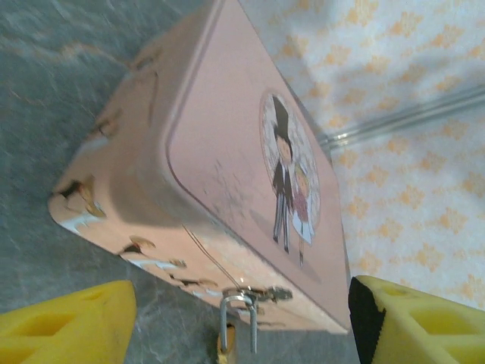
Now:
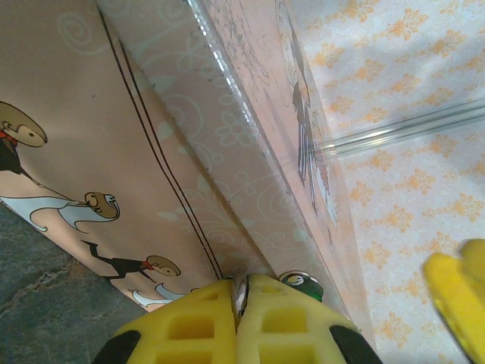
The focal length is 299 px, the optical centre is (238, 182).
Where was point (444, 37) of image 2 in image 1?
[442, 31]
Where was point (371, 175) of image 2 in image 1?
[387, 158]
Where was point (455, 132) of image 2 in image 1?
[467, 115]
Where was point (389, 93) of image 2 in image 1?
[399, 83]
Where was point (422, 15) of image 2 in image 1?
[417, 16]
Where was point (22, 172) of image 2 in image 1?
moved
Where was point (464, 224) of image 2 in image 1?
[471, 200]
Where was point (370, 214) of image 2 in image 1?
[385, 193]
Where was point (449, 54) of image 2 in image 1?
[450, 45]
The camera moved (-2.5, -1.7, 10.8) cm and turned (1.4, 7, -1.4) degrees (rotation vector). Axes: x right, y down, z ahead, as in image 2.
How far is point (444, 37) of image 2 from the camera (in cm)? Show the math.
In image 1: (442, 31)
Lens distortion: small
With the camera's turn undone = (442, 31) rotated by (-1.4, -7, 1.4) degrees = (394, 54)
Parallax in x = 394 - 444 = -50 px
Pixels from centre = 394 - 238 = 156 px
Depth = (focal length * move right - pixels from centre * move ahead) / parallax = (299 * (-2.5) - 156 * 10.8) / (-50) = (-747.5 - 1684.8) / (-50) = -2432.3 / (-50) = 48.6 cm
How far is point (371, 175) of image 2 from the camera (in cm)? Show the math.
In image 1: (387, 158)
Lens distortion: small
With the camera's turn undone = (387, 158) rotated by (-1.4, -7, 1.4) degrees = (344, 169)
Parallax in x = 344 - 371 = -27 px
Pixels from centre = 344 - 238 = 106 px
Depth = (focal length * move right - pixels from centre * move ahead) / parallax = (299 * (-2.5) - 106 * 10.8) / (-27) = (-747.5 - 1144.8) / (-27) = -1892.3 / (-27) = 70.1 cm
